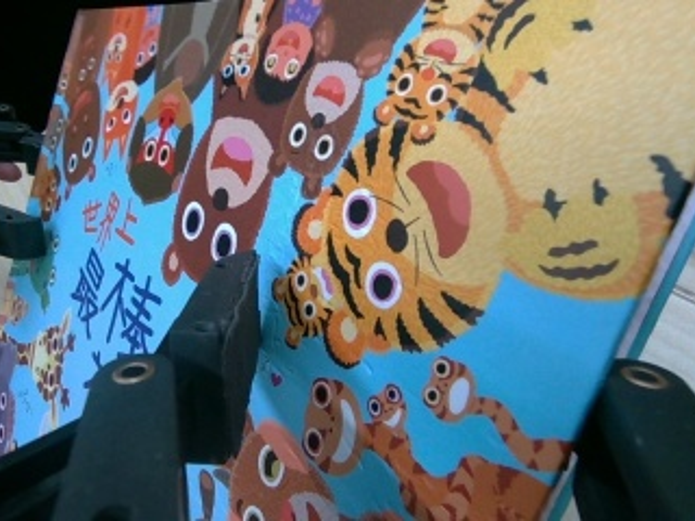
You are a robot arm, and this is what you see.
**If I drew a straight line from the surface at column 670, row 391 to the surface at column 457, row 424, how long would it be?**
The distance is about 1.1 in.

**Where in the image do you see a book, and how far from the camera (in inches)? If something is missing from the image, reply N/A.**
column 400, row 218, 3.3 in

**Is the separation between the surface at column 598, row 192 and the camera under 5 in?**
Yes

